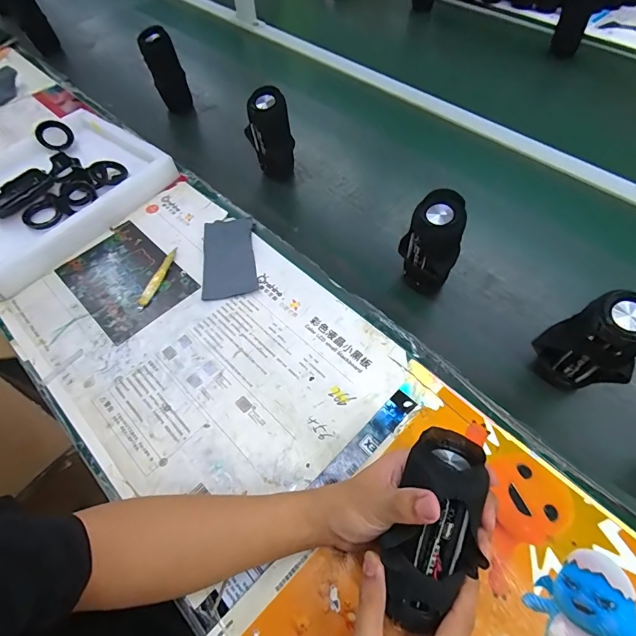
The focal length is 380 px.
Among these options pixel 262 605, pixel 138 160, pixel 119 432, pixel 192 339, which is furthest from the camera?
pixel 138 160

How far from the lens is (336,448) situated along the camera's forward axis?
0.456 m

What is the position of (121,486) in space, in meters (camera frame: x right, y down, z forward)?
(-0.228, 0.195, 0.445)

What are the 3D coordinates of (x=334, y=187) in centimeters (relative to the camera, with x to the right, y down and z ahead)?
(3.2, -24.6, 72.4)

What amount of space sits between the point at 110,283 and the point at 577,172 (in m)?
0.902

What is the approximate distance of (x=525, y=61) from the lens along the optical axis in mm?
1097

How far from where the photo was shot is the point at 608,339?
395 mm

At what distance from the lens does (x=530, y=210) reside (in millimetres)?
814

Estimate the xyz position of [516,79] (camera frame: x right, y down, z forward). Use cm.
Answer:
(59.7, -71.7, 115.6)

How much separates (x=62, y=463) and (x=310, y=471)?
18.59 inches

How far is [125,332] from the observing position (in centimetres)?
55.4

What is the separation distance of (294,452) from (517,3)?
1.480 metres

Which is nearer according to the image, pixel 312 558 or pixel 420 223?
pixel 312 558

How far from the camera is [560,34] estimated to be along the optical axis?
98.7 centimetres

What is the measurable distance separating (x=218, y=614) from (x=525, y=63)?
1427mm

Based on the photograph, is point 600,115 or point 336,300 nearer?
point 336,300

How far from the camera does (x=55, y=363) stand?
0.531 metres

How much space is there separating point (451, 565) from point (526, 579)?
5.68 inches

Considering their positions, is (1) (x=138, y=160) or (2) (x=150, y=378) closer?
(2) (x=150, y=378)

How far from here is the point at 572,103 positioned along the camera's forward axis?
1061mm

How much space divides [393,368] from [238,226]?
34.7cm

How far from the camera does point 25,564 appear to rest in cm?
29.2

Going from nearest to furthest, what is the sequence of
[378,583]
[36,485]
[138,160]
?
[378,583], [36,485], [138,160]
